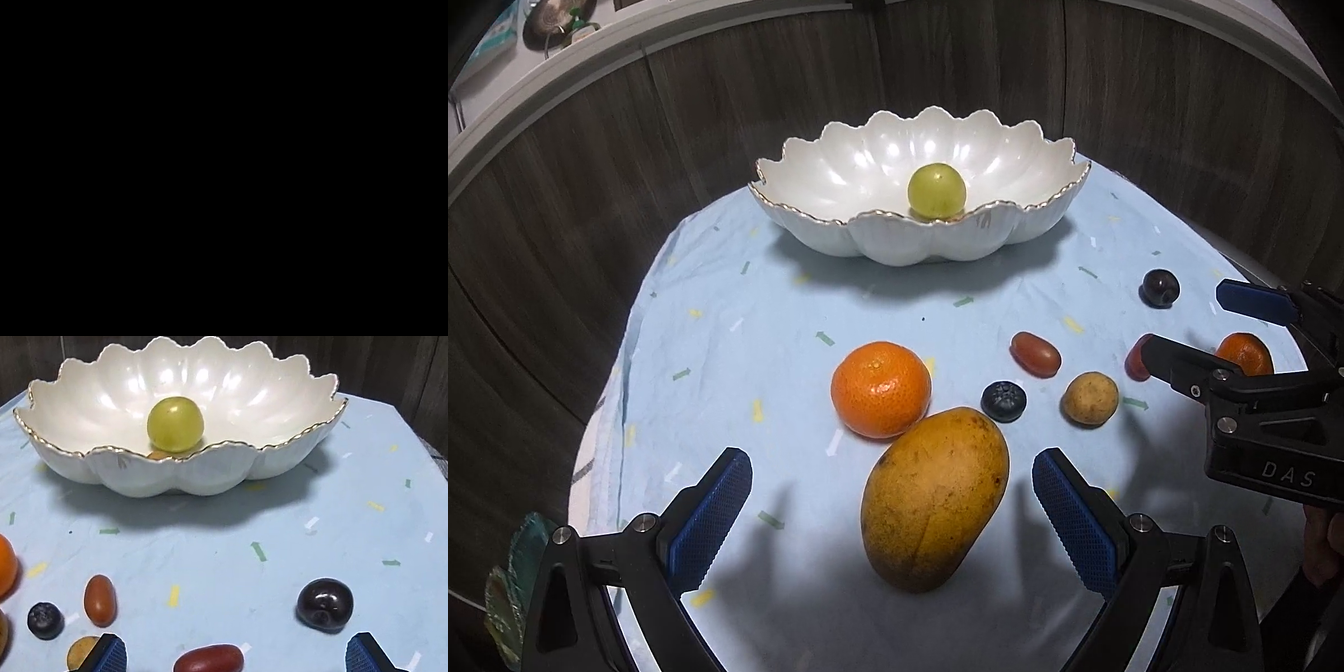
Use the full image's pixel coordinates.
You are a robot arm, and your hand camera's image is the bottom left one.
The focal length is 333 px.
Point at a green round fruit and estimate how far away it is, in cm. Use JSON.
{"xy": [175, 424], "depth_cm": 24.7}
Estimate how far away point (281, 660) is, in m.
0.16
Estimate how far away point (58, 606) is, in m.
0.17
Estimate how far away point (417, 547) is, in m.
0.21
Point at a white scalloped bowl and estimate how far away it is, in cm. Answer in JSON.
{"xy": [102, 468], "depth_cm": 17.6}
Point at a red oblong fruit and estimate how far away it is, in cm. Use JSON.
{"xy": [209, 666], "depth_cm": 14.1}
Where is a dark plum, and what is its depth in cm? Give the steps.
Position in the image: (325, 604)
Opposite edges: (298, 595), (352, 613)
Size in pixels = sqrt((352 - 298)**2 + (613 - 595)**2) = 57 px
Real size ~ 2.9 cm
Depth = focal length * real size / size in pixels = 333 * 2.9 / 57 = 16.9 cm
